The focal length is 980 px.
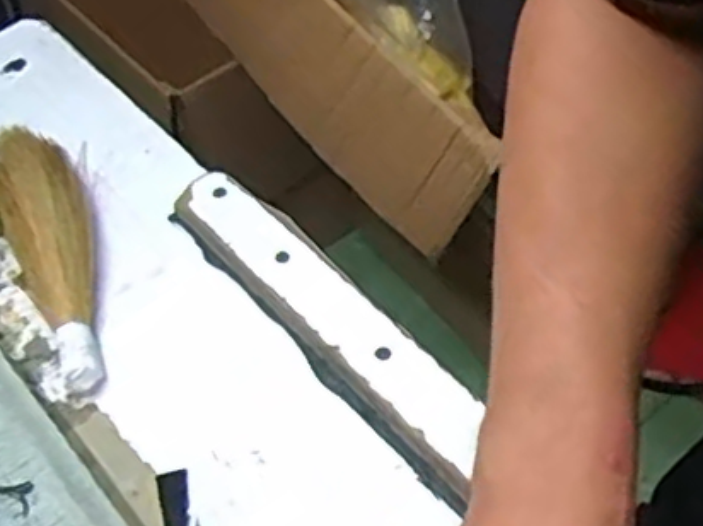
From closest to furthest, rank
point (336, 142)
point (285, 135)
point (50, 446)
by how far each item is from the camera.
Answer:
point (50, 446)
point (336, 142)
point (285, 135)

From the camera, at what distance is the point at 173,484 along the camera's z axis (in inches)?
18.33

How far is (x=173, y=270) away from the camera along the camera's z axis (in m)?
0.56

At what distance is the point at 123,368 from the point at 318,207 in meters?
1.24

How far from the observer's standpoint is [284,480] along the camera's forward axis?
1.516ft

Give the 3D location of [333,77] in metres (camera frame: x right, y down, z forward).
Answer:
(-0.022, -0.228, 1.214)

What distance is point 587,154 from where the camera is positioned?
38.7cm

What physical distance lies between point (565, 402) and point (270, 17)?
98.3cm

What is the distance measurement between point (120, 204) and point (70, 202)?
4.9 cm

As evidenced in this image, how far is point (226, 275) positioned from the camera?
54.8 cm

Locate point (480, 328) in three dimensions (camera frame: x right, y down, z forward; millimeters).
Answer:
(253, 129, 1907)

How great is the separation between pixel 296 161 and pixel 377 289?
0.36 metres

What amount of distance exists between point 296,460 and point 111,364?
116 millimetres

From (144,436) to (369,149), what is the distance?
761mm

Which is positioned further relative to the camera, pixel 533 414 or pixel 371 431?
pixel 371 431

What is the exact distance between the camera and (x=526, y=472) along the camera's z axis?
34.5 cm

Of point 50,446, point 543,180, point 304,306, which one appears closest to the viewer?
point 543,180

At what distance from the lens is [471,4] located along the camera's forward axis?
1318 millimetres

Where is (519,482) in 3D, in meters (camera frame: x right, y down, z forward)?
(0.060, 0.078, 0.345)

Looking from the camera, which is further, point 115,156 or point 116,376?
point 115,156

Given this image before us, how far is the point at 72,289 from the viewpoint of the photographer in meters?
0.52

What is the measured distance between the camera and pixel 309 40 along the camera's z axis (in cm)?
121.7

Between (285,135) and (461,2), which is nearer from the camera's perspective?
(461,2)
